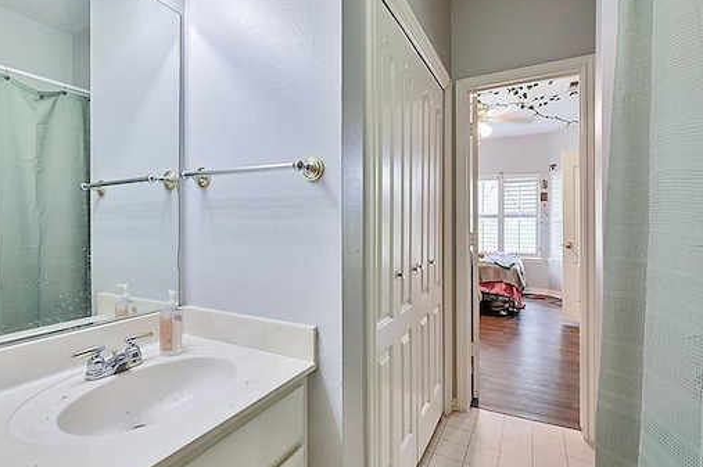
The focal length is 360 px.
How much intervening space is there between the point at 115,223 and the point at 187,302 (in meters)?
0.39

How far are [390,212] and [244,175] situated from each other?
1.86 feet

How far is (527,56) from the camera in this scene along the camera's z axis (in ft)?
7.32

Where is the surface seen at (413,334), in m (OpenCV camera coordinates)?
(0.28, 0.47, 1.72)

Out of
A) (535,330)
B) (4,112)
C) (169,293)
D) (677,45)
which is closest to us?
(677,45)

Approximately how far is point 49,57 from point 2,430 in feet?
3.28

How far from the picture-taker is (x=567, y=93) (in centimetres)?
398

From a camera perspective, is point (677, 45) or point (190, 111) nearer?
point (677, 45)

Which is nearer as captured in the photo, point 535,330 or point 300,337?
point 300,337

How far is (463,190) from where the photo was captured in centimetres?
240

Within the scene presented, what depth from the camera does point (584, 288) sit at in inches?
86.3

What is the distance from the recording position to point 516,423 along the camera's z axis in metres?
2.34

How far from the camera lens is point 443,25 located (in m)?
2.21

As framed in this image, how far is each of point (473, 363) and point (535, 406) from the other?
47cm

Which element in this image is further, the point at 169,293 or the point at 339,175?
the point at 169,293

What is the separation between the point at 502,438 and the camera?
217 cm

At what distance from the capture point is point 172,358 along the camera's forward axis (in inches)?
43.3

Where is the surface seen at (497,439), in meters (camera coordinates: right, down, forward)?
(0.82, 1.17, 2.15)

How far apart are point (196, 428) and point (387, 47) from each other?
1352 millimetres

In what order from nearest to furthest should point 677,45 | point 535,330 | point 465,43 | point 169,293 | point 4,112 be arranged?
point 677,45 < point 4,112 < point 169,293 < point 465,43 < point 535,330

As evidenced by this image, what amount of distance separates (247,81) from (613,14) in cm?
115

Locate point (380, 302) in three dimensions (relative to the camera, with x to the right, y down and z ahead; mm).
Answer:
(98, 247, 1313)

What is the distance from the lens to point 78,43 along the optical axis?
1048mm
